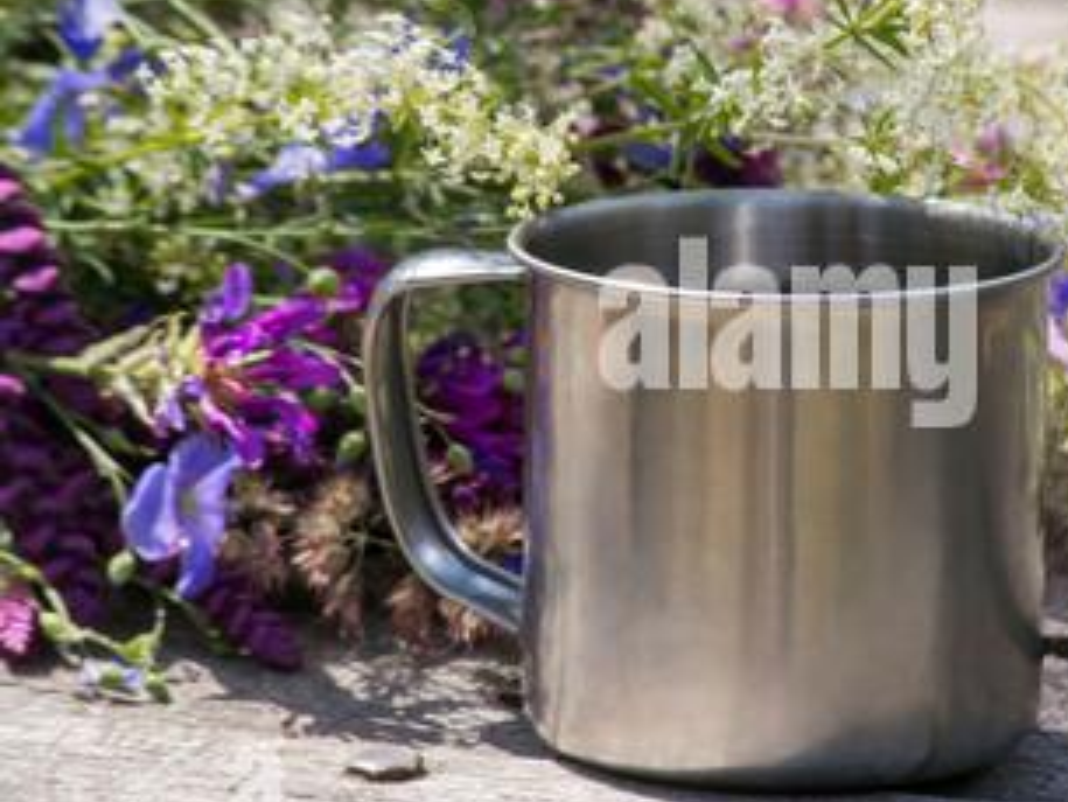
Operator: Measure the straight-line distance from the mug rim at pixel column 789, row 299 to the stainless steel mug at pixel column 751, row 499. In cm, please. Digits only.
Robot: 3.0
Operator: The stainless steel mug — depth, in cm? Digits only.
Robot: 62.8
Operator: camera to the surface at column 768, row 635 distance pls
In cm, please. Digits only.
Robot: 63.1
Operator: Tell me the distance between the camera and the mug rim. In cm, please. Digits only.
Robot: 61.6
Operator: Depth to the mug handle, please. In cm, please. Digits only.
Robot: 67.8
Operator: Taking 100 cm as the threshold, is the surface at column 110, row 600 beyond it from the camera?
Robot: Nope
Operator: What distance separates the surface at column 551, row 530 from the camera, in cm? Digits only.
Robot: 64.8
